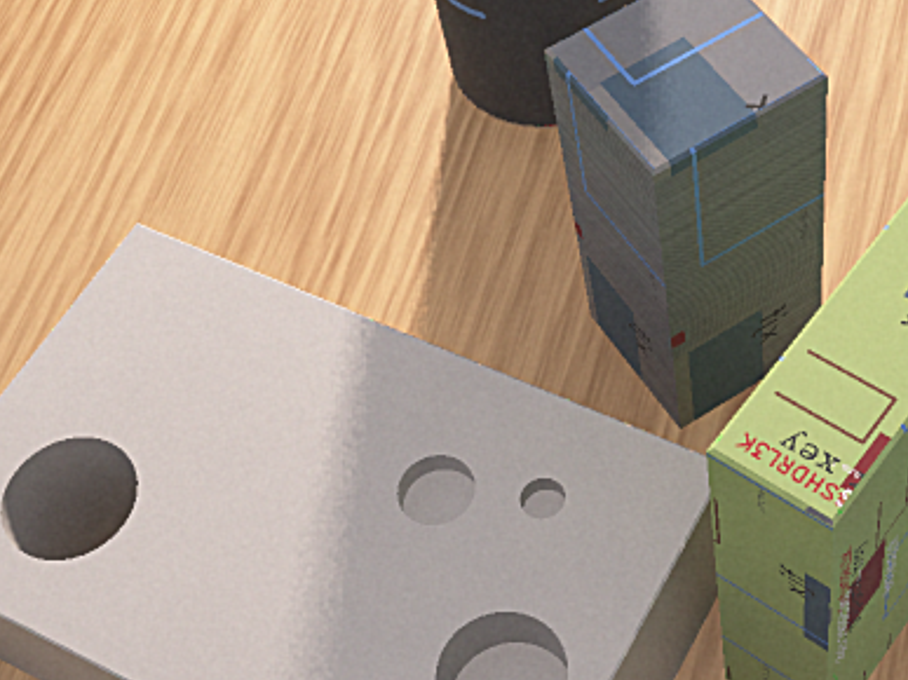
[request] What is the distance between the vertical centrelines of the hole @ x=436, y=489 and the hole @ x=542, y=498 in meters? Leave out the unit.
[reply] 0.02
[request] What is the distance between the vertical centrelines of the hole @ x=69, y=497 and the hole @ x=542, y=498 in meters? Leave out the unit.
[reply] 0.09
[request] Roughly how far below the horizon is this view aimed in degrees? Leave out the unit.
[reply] 56
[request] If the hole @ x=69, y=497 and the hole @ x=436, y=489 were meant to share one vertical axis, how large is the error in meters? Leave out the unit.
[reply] 0.07
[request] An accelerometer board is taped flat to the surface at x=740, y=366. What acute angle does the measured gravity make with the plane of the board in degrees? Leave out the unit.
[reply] 0
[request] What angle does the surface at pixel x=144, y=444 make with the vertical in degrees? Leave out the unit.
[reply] 90
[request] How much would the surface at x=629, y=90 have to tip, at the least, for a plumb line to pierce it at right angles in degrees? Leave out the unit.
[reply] 0
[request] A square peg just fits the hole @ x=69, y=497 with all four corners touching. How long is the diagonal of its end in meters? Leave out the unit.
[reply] 0.03
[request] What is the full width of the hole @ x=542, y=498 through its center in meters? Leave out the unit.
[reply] 0.01
